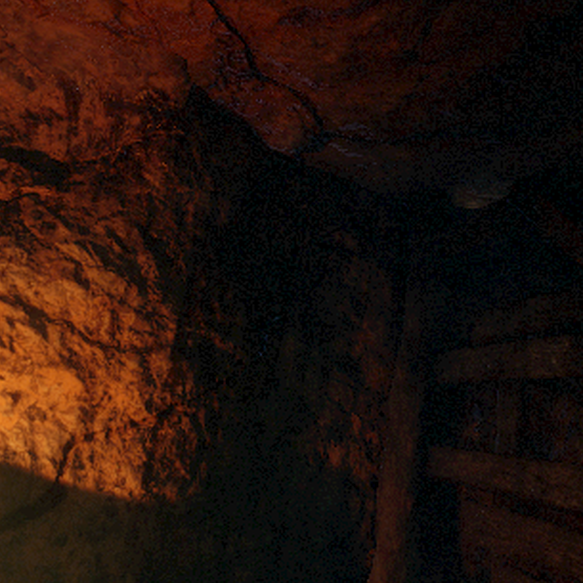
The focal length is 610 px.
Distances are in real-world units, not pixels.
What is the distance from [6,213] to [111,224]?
80 cm

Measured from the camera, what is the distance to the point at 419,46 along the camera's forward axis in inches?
133

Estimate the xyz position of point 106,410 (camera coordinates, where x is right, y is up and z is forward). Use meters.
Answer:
(-1.35, -0.81, 4.72)

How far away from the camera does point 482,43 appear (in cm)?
333

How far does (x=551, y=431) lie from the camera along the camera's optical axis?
4.20 metres

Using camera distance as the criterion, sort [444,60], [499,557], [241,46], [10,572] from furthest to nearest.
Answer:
1. [10,572]
2. [499,557]
3. [241,46]
4. [444,60]

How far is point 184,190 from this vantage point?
4.80 metres

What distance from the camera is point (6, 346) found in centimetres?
463

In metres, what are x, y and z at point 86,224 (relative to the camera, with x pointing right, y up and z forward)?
(-1.56, 0.55, 4.69)

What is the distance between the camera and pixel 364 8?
3.18 meters

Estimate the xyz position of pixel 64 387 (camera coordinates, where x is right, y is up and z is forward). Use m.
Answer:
(-1.66, -0.65, 4.70)

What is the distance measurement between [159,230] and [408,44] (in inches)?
97.8

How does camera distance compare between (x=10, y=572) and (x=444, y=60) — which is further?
(x=10, y=572)

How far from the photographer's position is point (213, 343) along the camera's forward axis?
4958 millimetres

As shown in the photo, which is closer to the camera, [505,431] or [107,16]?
[107,16]

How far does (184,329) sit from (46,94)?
215 centimetres

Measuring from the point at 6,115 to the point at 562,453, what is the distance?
459cm

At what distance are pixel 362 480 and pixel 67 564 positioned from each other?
224 cm

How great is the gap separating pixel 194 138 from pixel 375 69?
1.62 m

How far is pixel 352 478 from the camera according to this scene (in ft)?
17.5

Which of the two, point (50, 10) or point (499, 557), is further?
point (499, 557)

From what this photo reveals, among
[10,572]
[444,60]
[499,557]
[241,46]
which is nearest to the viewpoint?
[444,60]

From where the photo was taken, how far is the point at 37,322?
467cm
